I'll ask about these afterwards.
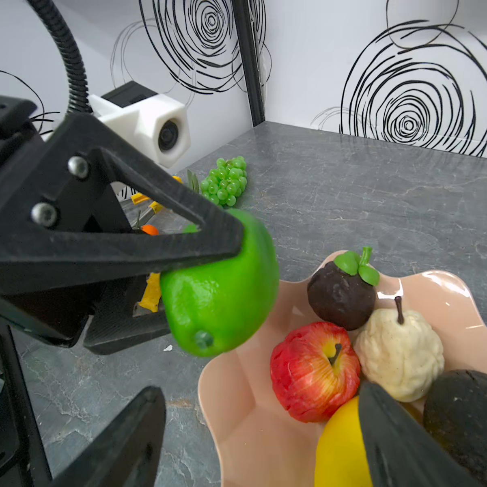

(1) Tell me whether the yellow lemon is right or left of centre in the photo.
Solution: right
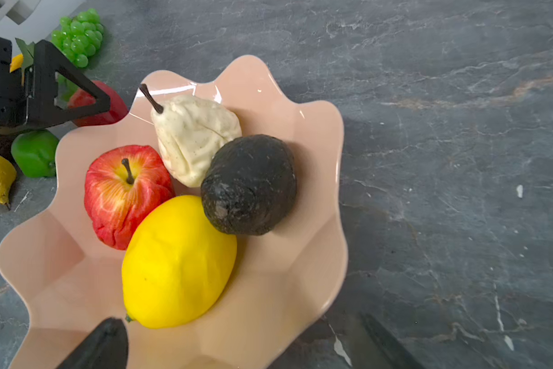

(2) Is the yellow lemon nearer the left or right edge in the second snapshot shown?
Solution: left
